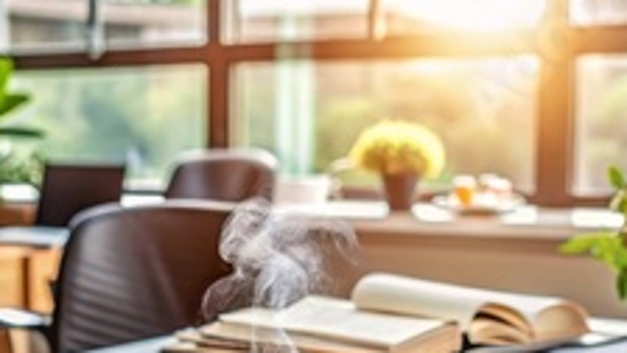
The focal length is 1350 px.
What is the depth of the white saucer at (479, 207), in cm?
391.9
